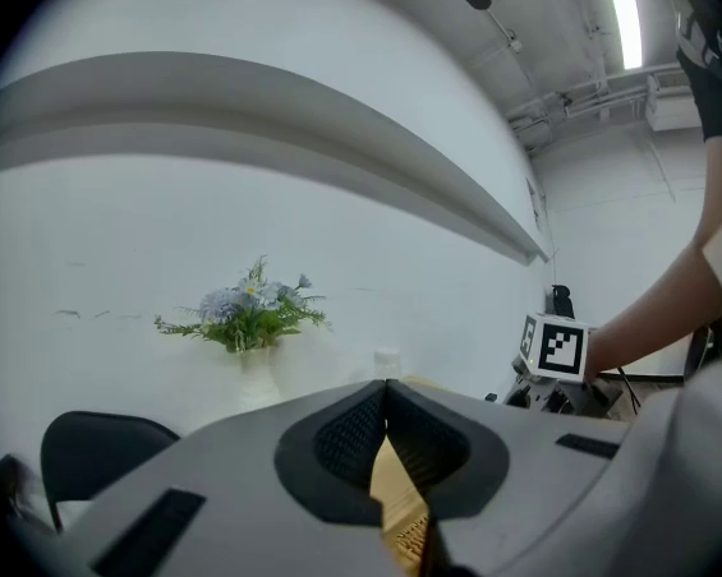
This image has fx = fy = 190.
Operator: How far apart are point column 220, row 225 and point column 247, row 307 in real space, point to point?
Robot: approx 232 millimeters
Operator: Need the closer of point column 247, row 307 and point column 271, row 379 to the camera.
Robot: Point column 247, row 307 is in front.
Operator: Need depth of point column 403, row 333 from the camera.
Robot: 597 millimeters.
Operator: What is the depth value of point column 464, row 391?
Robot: 793 millimeters or so.
